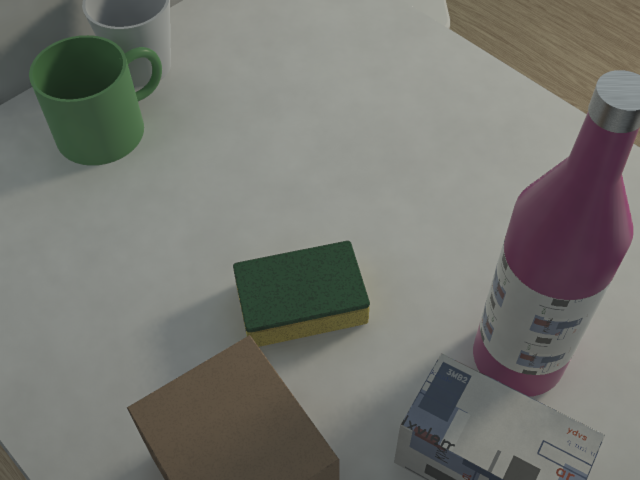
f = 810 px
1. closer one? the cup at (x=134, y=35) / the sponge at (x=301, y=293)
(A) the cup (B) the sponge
(B)
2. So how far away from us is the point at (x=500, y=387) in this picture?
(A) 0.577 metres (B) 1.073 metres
(A)
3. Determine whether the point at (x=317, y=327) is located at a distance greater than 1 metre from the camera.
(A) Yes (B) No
(B)
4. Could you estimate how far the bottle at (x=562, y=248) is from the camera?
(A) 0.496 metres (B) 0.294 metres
(A)
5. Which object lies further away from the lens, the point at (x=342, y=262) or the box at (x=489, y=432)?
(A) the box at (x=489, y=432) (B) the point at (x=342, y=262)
(B)
